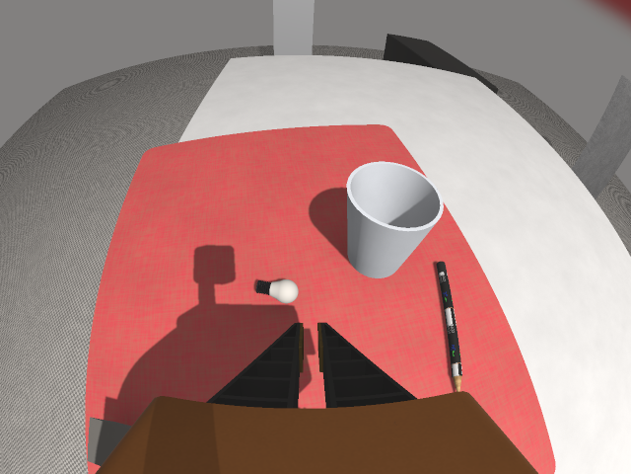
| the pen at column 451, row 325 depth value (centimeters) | 22.0 |
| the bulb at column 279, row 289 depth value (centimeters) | 22.6 |
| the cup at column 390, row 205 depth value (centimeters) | 26.1 |
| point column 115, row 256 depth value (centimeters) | 25.6 |
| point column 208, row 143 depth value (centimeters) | 38.9 |
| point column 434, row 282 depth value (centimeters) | 25.7 |
